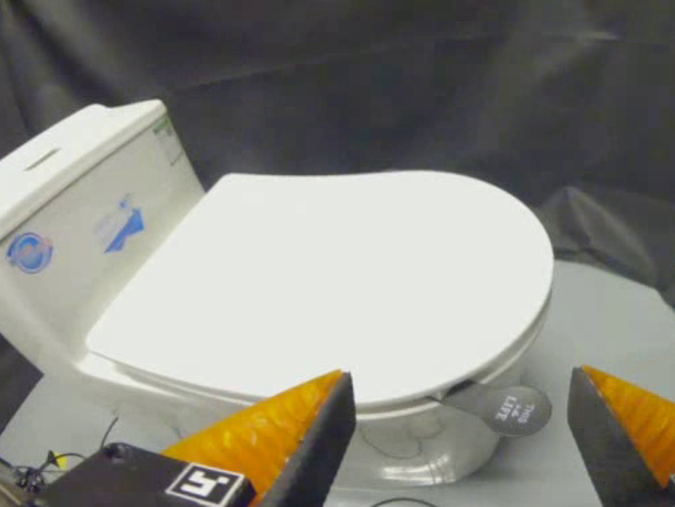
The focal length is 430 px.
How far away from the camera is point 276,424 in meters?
0.13

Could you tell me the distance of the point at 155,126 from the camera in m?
0.58

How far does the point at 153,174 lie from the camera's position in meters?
0.57

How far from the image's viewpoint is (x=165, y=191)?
596 millimetres

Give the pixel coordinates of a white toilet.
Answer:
[68,244]

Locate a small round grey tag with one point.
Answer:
[509,408]

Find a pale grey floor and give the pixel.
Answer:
[616, 324]

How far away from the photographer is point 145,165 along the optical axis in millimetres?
556

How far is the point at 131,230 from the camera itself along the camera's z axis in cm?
52.8

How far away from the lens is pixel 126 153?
0.52 metres

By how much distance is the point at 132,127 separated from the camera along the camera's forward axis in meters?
0.53

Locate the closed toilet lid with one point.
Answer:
(336,272)
